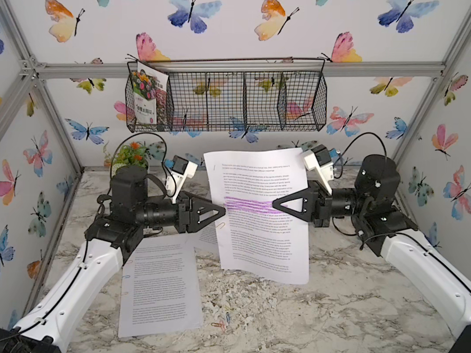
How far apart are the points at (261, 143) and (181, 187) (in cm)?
61.2
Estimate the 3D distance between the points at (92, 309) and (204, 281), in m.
0.314
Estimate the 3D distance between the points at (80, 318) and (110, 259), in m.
0.094
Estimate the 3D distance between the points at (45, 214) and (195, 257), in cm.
51.8
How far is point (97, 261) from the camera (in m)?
0.518
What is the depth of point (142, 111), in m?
0.950
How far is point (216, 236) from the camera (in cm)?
76.5
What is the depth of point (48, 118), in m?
1.059
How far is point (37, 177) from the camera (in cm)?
103.7
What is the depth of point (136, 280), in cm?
94.7
